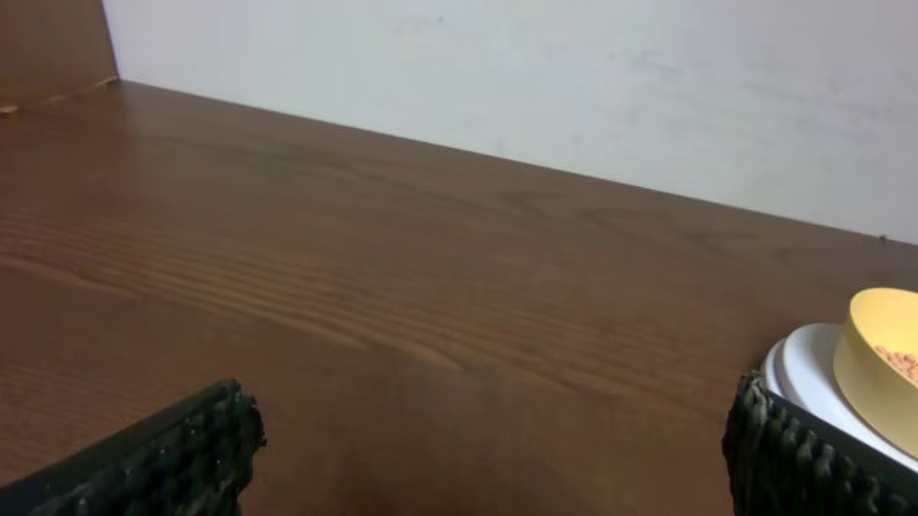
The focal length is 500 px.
the bowl at x=901, y=321 approach depth from the gripper tips: 20 centimeters.
side shift to align with the bowl at x=901, y=321: 27 centimeters to the right.
